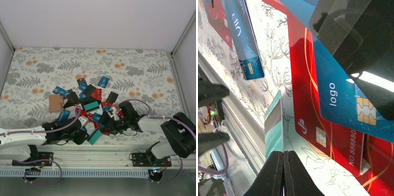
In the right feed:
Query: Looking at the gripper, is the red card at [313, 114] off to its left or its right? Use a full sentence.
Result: Horizontally, the red card at [313, 114] is offset from the gripper to the right.
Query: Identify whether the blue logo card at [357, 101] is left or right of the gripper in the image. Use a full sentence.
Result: Measured against the claw, the blue logo card at [357, 101] lies right.
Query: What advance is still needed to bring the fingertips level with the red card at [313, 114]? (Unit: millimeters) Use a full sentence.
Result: Along where the gripper points, the separation between its tips and the red card at [313, 114] is 22 mm.
